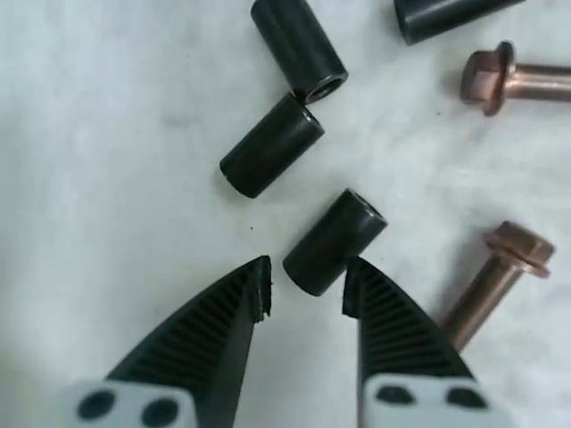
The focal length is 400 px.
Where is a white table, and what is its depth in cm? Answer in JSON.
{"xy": [107, 134], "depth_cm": 15.9}
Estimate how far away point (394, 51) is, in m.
0.127
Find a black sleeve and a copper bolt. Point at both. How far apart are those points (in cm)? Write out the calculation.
Black sleeve: at (335, 240), depth ≈ 12.6 cm
Copper bolt: at (500, 267), depth ≈ 11.5 cm
Gap across the image ≈ 4.6 cm
Depth gap = 12.6 - 11.5 = 1.1 cm
Straight-line distance = sqrt(gap across the image^2 + depth gap^2) = sqrt(4.6^2 + 1.1^2) = 4.7 cm
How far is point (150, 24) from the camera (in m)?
0.150
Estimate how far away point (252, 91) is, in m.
0.142
